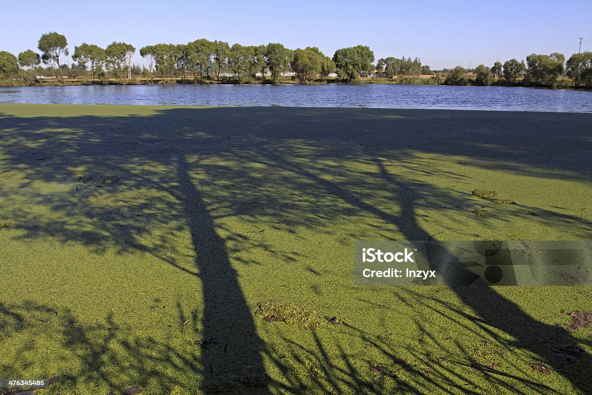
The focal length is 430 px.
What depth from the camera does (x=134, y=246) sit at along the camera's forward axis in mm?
3041

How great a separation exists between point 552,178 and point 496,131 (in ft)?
14.5

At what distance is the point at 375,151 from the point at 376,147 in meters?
0.41

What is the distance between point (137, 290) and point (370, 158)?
14.2ft

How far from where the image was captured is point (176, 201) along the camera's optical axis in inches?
163

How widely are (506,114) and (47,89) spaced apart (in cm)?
4998

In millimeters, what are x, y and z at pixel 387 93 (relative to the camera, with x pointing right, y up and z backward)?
(7814, 8874, -37000)

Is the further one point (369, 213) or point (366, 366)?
point (369, 213)

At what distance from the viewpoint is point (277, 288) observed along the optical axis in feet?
7.98

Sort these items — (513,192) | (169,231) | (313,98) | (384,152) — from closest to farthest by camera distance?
(169,231) < (513,192) < (384,152) < (313,98)

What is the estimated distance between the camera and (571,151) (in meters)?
6.63

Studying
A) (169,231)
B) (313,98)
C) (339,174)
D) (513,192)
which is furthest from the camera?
(313,98)

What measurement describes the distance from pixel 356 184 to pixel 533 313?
105 inches

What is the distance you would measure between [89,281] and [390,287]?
174 cm

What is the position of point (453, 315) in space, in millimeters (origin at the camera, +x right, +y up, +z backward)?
(783, -586, -2156)

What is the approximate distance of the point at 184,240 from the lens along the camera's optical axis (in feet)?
10.4

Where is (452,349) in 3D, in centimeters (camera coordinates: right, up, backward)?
(68, -66, -188)

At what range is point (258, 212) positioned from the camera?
378cm

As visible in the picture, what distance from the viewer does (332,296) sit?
2.36 meters

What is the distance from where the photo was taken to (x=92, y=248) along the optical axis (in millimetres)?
3002

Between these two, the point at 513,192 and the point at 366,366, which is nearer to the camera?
the point at 366,366

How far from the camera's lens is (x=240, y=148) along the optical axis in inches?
275

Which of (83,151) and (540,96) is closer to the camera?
(83,151)
